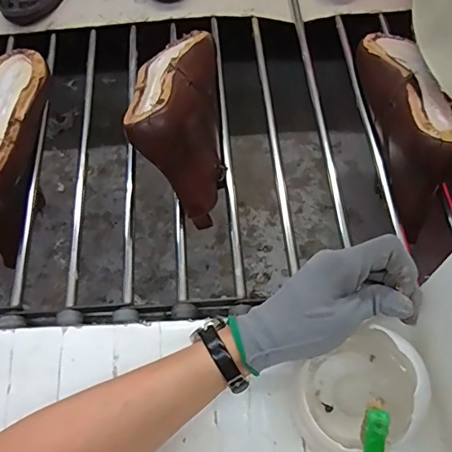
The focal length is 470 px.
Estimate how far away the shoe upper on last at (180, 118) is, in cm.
53.0
